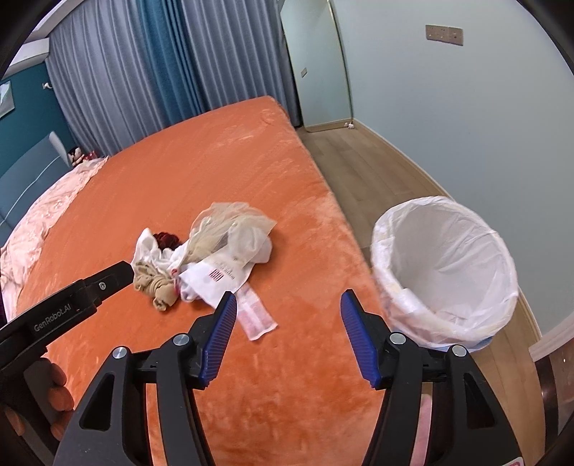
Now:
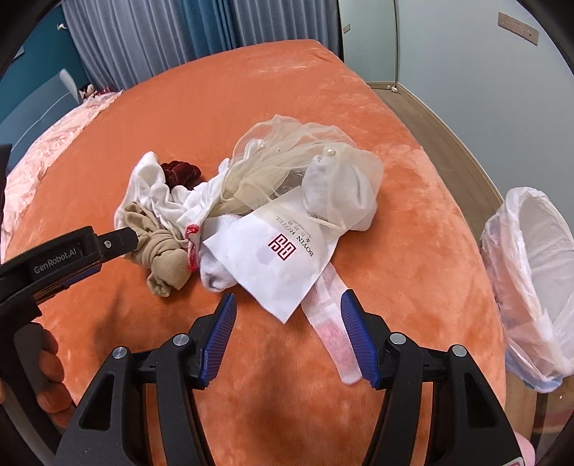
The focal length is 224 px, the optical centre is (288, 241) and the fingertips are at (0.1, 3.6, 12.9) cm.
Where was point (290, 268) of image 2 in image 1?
[220, 285]
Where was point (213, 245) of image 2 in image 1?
[183, 276]
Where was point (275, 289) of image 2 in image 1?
[212, 294]
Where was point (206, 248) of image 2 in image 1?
[181, 279]
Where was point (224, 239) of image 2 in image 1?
[188, 274]
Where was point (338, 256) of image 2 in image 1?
[251, 278]
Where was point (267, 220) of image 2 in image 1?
[209, 263]
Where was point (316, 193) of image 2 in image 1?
[231, 246]
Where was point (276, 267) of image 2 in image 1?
[212, 284]
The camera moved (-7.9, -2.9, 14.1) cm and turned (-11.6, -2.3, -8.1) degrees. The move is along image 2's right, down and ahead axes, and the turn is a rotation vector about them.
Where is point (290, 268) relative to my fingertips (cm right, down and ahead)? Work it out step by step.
In image 1: (220, 285)
Lens distortion: too large to triangulate
Depth by eye: about 13.6 cm
Right of the camera = (x - centre x) * depth / focal length = (290 - 288) * 13.6 / 224 = 0.1 cm
Down from the camera = (y - centre y) * depth / focal length = (268 - 241) * 13.6 / 224 = 1.6 cm
Offset = (right, down, depth) - fingertips = (0.1, 1.6, 13.6) - (0.1, 3.6, 12.9) = (0.0, -2.0, 0.7) cm
Between the fingers? maybe
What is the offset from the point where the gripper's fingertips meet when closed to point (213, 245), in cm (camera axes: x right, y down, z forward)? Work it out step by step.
In image 1: (183, 276)
Lens distortion: too large to triangulate
Depth by eye: about 13.4 cm
Right of the camera = (x - centre x) * depth / focal length = (213 - 288) * 13.4 / 224 = -4.5 cm
Down from the camera = (y - centre y) * depth / focal length = (245 - 241) * 13.4 / 224 = 0.2 cm
Offset = (right, down, depth) - fingertips = (-4.5, 0.2, 13.4) - (0.1, 3.6, 12.9) = (-4.6, -3.4, 0.5) cm
Between the fingers? no
